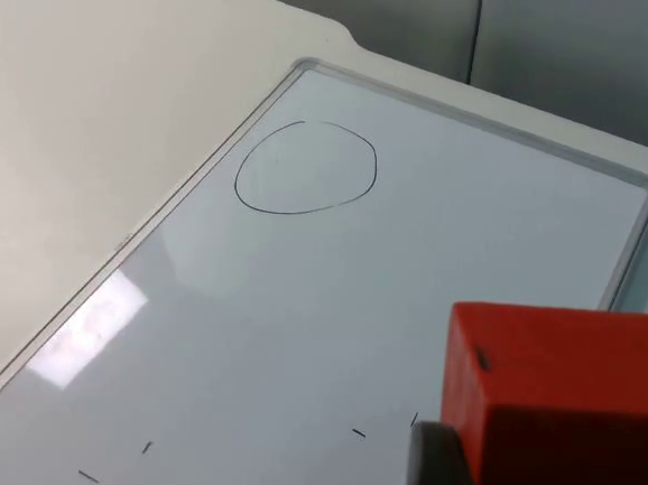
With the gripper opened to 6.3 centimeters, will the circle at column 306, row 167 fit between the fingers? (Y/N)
N
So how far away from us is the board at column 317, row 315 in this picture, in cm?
around 54.7 centimeters
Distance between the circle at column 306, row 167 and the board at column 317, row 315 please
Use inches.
around 6.6 inches
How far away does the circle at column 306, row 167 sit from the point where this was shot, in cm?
around 64.3 centimeters
